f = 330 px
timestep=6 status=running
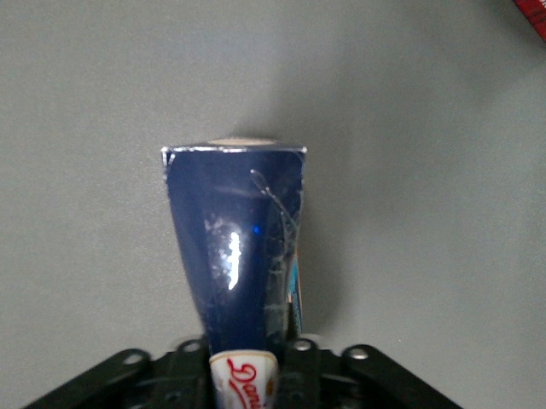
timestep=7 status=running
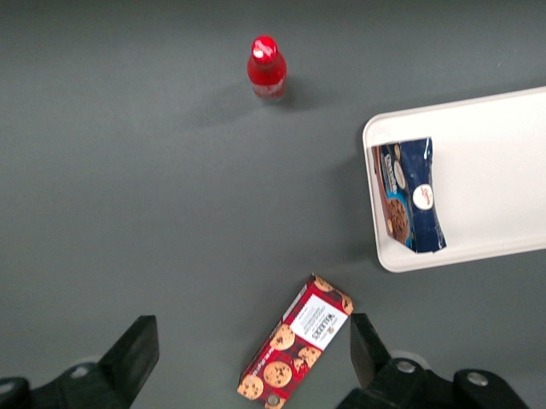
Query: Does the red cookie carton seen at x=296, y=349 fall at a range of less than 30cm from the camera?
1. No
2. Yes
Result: 1
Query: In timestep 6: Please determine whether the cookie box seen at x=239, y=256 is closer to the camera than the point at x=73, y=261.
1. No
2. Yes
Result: 2
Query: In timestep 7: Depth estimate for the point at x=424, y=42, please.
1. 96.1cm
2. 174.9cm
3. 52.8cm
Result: 3
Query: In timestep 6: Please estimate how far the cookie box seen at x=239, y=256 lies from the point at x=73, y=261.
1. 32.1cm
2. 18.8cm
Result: 2
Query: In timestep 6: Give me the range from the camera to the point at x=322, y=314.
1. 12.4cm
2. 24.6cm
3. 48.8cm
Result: 2
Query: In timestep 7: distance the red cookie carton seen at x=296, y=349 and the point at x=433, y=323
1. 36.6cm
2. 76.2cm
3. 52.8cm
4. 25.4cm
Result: 4
